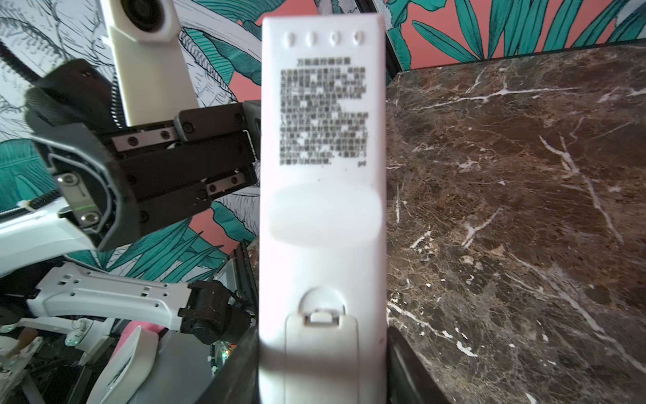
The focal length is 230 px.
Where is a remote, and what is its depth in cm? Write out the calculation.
Position in the image: (321, 313)
Endpoints: (260, 208), (384, 209)
Size in pixels = √((384 − 260)² + (209 − 208)²) = 124 px
Physical size ≈ 4.5 cm
Distance = focal length × physical size / size in pixels = 230 × 4.5 / 124 = 8.3 cm
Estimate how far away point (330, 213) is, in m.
0.082
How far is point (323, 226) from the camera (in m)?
0.082
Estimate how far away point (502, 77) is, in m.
0.433
